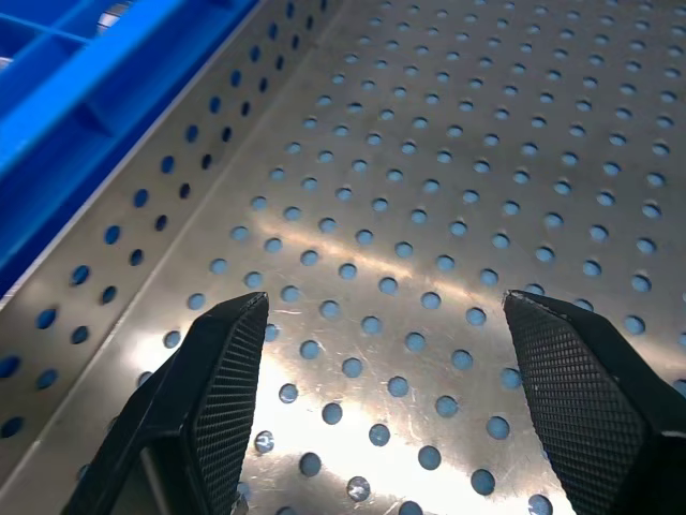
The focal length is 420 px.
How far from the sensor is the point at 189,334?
0.08 meters

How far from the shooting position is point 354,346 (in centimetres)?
15.0

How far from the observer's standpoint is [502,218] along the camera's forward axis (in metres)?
0.17

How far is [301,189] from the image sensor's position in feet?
0.60

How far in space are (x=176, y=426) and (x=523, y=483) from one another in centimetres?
11.2

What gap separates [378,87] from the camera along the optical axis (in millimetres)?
211

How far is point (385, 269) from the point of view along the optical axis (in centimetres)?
16.3

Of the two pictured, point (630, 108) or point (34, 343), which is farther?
point (630, 108)

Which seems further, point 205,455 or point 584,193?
point 584,193

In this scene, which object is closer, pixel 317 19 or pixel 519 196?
pixel 519 196

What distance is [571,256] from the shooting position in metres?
0.16

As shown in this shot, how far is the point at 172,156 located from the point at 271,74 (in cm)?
6.9

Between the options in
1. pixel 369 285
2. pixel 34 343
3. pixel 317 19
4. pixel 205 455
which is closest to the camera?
pixel 205 455

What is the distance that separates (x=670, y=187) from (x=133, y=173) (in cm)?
20.7

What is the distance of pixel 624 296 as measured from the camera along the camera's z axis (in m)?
0.15

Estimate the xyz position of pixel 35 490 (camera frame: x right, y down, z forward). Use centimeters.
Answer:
(-9.5, 7.5, 13.3)

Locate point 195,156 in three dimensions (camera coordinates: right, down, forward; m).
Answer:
(-0.054, -0.039, 0.164)

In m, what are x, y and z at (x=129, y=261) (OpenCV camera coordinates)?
(-0.074, 0.002, 0.151)

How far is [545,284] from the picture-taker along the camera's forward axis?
0.15 m

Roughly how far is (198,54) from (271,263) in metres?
0.09

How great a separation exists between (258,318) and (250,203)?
9.3 centimetres

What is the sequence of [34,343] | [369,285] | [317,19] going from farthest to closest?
1. [317,19]
2. [369,285]
3. [34,343]

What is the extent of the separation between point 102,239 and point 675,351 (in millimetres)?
194
